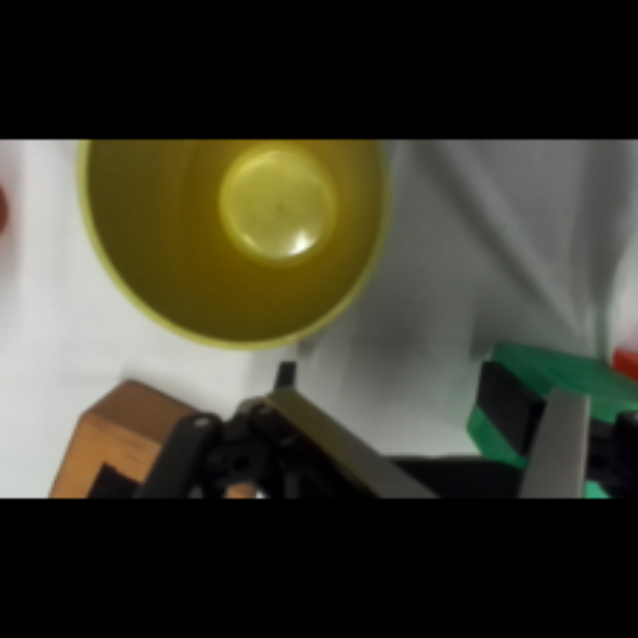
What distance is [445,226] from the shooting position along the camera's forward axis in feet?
0.545

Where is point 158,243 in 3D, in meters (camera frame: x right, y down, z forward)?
(-0.069, -0.034, 0.147)

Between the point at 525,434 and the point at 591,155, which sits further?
the point at 591,155

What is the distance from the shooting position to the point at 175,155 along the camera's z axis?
0.152m

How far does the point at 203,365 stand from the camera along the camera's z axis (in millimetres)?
185

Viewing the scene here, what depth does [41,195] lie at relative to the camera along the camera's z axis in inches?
6.44

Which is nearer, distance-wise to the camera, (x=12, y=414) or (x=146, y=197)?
(x=146, y=197)

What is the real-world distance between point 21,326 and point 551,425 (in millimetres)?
237

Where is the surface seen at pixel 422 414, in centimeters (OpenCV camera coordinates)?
(5.7, 5.1, 19.2)

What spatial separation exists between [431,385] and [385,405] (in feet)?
0.089

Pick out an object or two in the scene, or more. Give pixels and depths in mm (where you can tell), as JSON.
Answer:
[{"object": "yellow-green cup", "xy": [234, 234], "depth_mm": 172}, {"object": "green block", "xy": [559, 371]}, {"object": "red block", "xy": [628, 365]}]

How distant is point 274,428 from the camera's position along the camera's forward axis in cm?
9.9

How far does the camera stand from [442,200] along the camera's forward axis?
0.163 m

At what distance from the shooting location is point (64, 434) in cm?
20.0

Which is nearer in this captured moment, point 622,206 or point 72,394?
point 622,206

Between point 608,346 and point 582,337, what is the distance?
1.5cm

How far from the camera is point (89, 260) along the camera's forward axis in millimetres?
173

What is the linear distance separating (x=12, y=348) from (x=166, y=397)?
8.4 centimetres
